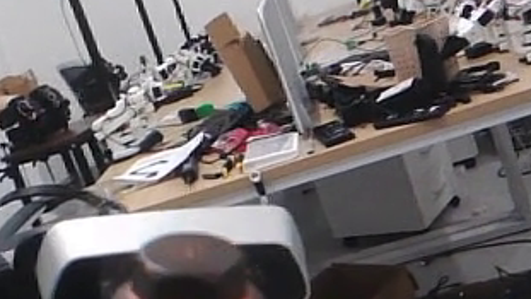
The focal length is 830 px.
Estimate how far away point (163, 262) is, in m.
0.106
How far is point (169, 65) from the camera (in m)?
3.146
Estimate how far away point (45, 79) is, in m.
5.117
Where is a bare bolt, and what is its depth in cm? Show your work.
Position in the image: (186, 272)
Endpoints: (134, 273), (246, 277)
Size in pixels = sqrt((246 - 134)**2 + (277 - 273)**2) = 112 px
True size ~ 1.4 cm
Distance from the camera = focal length * true size / size in pixels = 830 * 1.4 / 112 = 10.4 cm
